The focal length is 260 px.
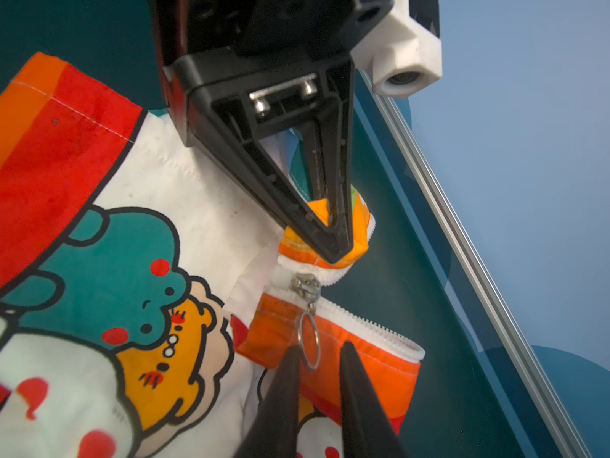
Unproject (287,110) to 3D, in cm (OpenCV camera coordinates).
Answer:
(-0.6, -4.2, 9.4)

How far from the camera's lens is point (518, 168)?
16.35 inches

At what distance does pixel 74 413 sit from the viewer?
0.334ft

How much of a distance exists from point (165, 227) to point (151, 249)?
14 millimetres

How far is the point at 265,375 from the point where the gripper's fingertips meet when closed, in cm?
9.6

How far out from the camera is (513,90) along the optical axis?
411 millimetres

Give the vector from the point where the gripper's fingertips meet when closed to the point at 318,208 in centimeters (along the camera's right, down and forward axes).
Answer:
(0.3, -5.3, 2.0)

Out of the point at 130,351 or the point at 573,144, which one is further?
the point at 573,144

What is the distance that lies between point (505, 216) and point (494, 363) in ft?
0.814

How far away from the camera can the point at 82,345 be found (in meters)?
0.115

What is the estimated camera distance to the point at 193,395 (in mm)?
128

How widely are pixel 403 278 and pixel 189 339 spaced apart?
0.375 metres

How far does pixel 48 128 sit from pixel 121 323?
0.102m

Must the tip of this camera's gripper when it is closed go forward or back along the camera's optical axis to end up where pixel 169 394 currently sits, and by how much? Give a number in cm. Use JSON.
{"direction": "forward", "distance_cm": 2.5}

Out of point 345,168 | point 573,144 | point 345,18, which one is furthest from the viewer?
point 573,144

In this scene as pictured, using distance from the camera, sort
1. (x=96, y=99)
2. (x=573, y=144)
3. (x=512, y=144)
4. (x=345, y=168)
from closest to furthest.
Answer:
(x=345, y=168), (x=96, y=99), (x=573, y=144), (x=512, y=144)

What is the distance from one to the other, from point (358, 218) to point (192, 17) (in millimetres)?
95

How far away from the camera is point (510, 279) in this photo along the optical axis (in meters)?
0.438

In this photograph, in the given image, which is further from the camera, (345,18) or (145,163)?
(145,163)

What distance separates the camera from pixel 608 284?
0.354 meters

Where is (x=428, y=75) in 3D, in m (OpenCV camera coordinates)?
(0.064, -0.074, 0.126)

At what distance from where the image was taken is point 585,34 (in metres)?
0.343

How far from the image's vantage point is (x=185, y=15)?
0.222ft

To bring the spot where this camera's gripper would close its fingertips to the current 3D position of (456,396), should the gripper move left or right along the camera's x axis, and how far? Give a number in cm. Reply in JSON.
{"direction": "right", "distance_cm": 22.5}

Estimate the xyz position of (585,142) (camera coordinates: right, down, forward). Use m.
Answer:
(0.417, -0.120, 0.354)

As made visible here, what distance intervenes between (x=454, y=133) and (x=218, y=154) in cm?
53.0

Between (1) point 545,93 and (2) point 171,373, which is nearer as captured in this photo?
(2) point 171,373
